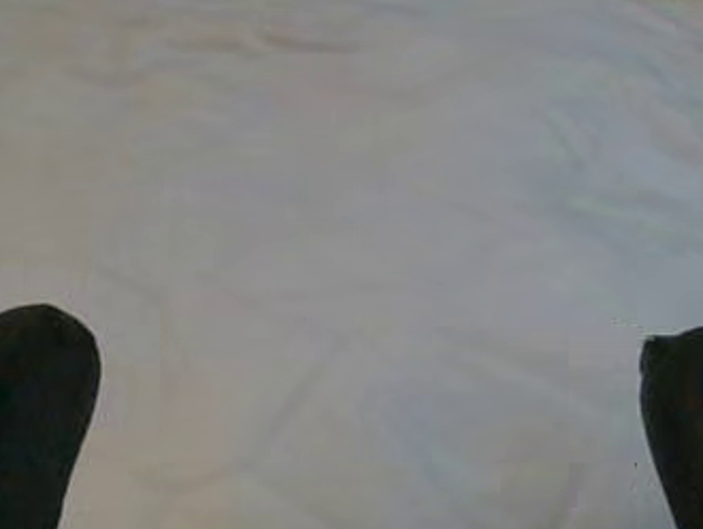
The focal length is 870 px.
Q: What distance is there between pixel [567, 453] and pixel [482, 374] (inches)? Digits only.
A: 2.0
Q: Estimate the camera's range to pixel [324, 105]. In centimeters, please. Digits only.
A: 58.9
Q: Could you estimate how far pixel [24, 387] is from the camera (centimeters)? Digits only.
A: 8.0
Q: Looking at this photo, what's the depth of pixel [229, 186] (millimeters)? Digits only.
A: 538
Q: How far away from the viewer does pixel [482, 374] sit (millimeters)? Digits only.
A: 394
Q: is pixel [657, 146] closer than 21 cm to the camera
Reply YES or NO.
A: NO
